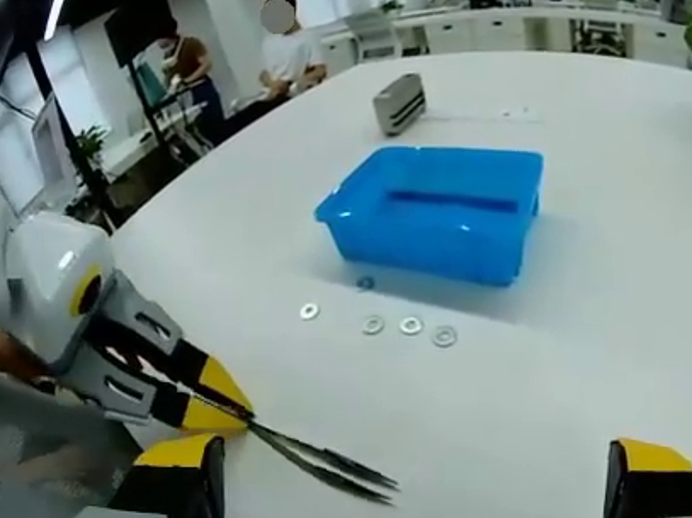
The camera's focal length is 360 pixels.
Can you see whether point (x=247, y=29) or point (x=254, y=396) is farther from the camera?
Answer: Point (x=247, y=29)
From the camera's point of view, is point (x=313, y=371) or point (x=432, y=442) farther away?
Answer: Point (x=313, y=371)
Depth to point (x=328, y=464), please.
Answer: 18.8 centimetres
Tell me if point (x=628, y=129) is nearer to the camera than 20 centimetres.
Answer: Nope
